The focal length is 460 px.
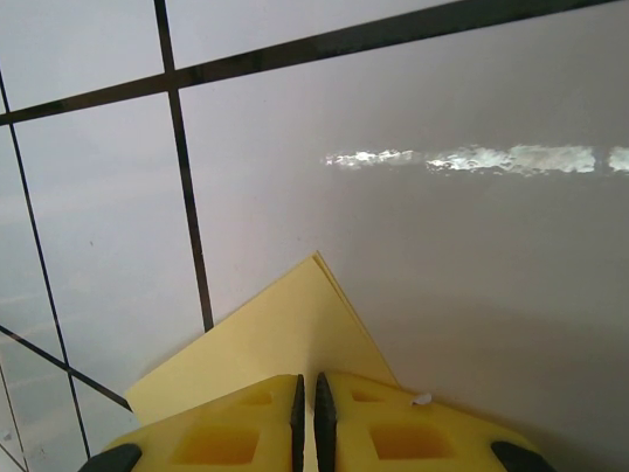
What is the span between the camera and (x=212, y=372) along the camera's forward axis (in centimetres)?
11.8

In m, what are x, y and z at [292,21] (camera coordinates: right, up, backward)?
(-0.004, 0.036, -0.076)

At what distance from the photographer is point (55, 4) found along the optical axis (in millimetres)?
123

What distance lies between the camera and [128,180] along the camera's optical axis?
0.12m

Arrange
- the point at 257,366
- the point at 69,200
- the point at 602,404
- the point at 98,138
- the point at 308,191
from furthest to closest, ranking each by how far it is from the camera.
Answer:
the point at 69,200 > the point at 98,138 > the point at 257,366 > the point at 308,191 > the point at 602,404

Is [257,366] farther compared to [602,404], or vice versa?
[257,366]

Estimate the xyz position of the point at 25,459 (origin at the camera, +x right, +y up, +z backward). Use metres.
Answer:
(-0.172, -0.133, -0.271)

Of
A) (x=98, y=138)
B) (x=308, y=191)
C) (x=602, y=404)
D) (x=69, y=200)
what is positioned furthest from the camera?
(x=69, y=200)

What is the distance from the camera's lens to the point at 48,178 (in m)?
0.15

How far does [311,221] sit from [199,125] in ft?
0.11

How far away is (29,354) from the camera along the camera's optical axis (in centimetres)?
21.3

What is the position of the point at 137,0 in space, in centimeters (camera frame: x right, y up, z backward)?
(-4.0, 5.3, -10.0)

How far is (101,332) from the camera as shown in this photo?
0.511 feet

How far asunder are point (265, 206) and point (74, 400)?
0.504ft

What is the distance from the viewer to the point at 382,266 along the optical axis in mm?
78

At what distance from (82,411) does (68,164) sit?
10.7cm

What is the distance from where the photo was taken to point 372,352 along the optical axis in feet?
0.27

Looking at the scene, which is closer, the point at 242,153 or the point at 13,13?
the point at 242,153

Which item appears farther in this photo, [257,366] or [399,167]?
[257,366]

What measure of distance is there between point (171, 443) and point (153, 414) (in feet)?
0.30

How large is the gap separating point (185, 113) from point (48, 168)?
79 millimetres

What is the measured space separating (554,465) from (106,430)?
162mm

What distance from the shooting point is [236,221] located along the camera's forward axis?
98 millimetres
